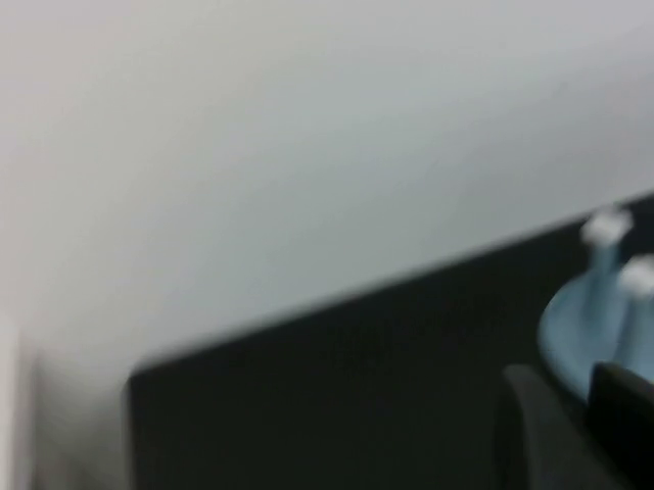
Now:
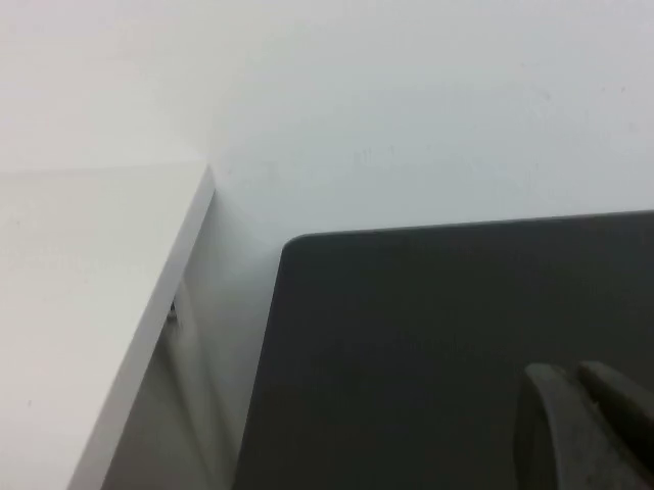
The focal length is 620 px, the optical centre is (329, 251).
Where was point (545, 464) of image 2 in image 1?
on the gripper
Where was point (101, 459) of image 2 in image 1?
out of view
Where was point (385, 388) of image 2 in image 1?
out of view
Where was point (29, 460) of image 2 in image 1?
out of view
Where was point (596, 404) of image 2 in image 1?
on the gripper
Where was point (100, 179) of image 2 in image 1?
out of view
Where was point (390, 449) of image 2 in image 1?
out of view
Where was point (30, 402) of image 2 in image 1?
out of view
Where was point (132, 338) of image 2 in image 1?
out of view
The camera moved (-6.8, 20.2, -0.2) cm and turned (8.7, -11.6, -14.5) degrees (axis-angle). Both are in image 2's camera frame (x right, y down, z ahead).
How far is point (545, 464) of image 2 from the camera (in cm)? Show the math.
In image 1: it moves with the camera, so can't triangulate
Depth by eye ≈ 9.7 cm
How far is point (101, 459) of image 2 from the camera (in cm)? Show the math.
In image 1: out of view, so can't triangulate
Depth by eye ≈ 38.9 cm
